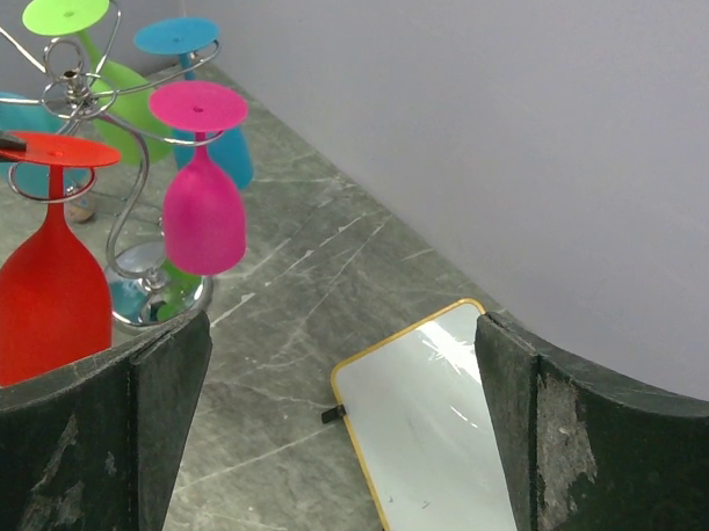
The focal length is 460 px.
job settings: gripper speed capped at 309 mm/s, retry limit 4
**between the surface at (617, 116) and the surface at (457, 216) which is further from camera**
surface at (457, 216)

**Is the rack at (76, 92) nearer than 20 cm to the camera or not?**
no

**How far does the surface at (92, 310) lie from the point of view of this shot? (in cm) Roughly is fine. Number only.**
33

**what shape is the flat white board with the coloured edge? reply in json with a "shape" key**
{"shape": "rectangle with rounded corners"}

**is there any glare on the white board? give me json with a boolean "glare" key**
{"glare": true}

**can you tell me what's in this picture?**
colourful goblets hang upside down from a metal stand on a grey marbled surface, with a yellow-edged white board lying nearby and dark gripper fingers in the foreground.

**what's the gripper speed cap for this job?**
309 mm/s

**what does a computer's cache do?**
it keeps frequently used data close at hand so it can be reached faster.

